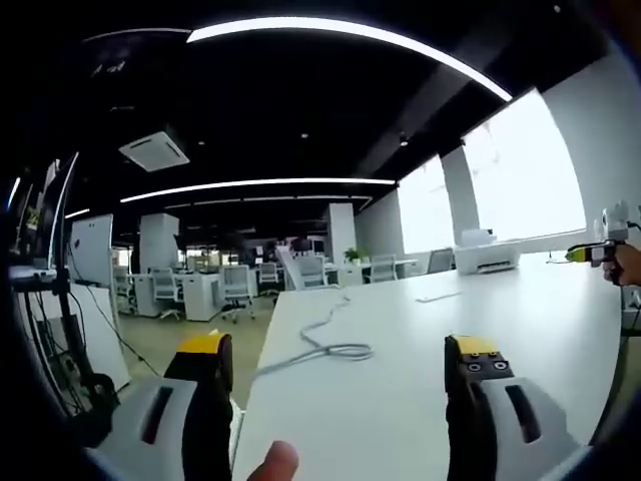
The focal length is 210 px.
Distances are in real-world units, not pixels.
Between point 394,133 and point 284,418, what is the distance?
3.451 m

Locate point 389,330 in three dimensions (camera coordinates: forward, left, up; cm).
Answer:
(39.3, -11.1, -18.2)

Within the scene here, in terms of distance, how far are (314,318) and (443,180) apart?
12.082ft

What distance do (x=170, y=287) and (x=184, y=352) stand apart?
3.558m

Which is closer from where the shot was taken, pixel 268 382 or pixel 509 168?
pixel 268 382

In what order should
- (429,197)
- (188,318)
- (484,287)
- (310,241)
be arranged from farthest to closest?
1. (310,241)
2. (429,197)
3. (188,318)
4. (484,287)

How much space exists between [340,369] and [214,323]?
3.230 meters

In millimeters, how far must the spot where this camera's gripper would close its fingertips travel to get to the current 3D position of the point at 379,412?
124

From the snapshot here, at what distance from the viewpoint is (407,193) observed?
4.454 m

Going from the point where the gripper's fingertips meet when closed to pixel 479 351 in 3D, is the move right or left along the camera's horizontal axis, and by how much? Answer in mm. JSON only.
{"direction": "right", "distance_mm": 71}

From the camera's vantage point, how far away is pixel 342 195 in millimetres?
5601

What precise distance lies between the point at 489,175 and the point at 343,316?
9.911ft

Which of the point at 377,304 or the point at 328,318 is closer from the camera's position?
the point at 328,318

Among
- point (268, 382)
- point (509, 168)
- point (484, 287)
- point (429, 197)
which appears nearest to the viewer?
point (268, 382)

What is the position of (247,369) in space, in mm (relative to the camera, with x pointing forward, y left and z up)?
(1450, 745, -1101)

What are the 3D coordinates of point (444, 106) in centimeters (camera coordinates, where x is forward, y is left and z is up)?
(214.2, -148.0, 181.1)

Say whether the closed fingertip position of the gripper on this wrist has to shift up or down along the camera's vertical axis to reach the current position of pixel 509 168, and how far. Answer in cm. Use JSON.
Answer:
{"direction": "up", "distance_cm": 99.6}

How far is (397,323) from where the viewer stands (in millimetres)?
428

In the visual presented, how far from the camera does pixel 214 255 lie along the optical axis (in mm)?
4580

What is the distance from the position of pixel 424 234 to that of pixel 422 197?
2.472 ft

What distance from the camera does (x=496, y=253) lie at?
94.0cm

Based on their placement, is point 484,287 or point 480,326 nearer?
point 480,326

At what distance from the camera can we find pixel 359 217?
679.4 cm

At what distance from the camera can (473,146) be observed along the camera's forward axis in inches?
98.20

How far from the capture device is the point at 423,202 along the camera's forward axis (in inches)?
155.51

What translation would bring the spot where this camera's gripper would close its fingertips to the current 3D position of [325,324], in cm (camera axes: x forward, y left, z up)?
(35.0, 2.1, -14.8)

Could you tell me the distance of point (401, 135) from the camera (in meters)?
2.949
